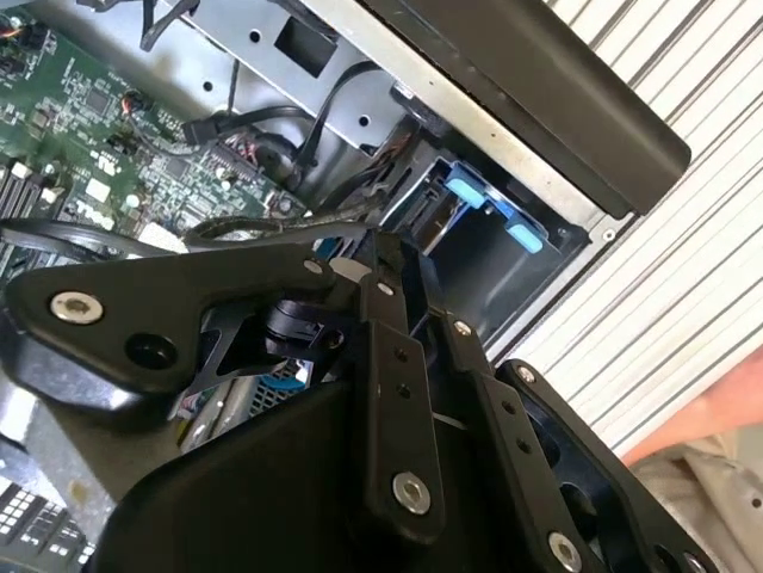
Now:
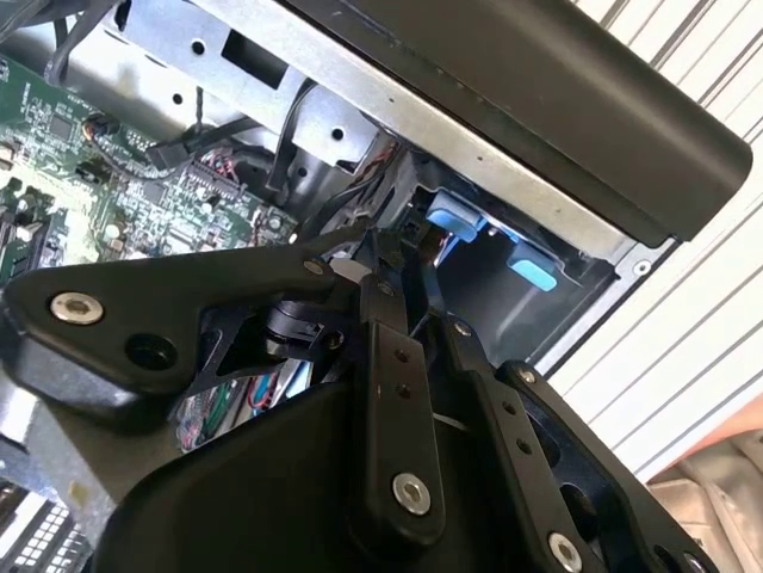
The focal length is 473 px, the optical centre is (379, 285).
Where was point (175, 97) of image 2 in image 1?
[206, 84]
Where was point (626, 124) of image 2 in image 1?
[602, 119]
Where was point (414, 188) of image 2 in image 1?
[434, 161]
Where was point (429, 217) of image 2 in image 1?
[448, 184]
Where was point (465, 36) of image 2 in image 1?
[491, 40]
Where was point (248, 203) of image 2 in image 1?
[262, 186]
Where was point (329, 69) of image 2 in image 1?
[385, 53]
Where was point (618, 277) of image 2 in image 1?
[590, 242]
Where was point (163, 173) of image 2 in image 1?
[188, 151]
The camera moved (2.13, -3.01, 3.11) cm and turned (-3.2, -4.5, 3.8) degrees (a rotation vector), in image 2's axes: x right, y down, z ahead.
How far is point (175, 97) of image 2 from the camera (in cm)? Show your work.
In image 1: (206, 84)
Lens distortion: small
With the camera's turn undone = (206, 84) rotated by (3.2, 4.5, -3.8) degrees = (230, 69)
Disparity in x = 230 - 175 = 55 px
Pixels from centre = 230 - 379 = -149 px
Depth = (focal length * move right - pixels from centre * move ahead) / disparity = (473 * 2.13 - (-149) * 3.11) / 55 = (1007.49 - (-463.39)) / 55 = 1470.88 / 55 = 26.7 cm
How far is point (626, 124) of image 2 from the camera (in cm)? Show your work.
In image 1: (602, 119)
Lens distortion: small
With the camera's turn undone = (602, 119) rotated by (3.2, 4.5, -3.8) degrees = (642, 64)
Disparity in y = 64 - 124 = -60 px
Pixels from centre = 64 - 285 = -221 px
Depth = (focal length * move down - pixels from centre * move ahead) / disparity = (473 * (-3.01) - (-221) * 3.11) / (-60) = (-1423.73 - (-687.31)) / (-60) = -736.42 / (-60) = 12.3 cm
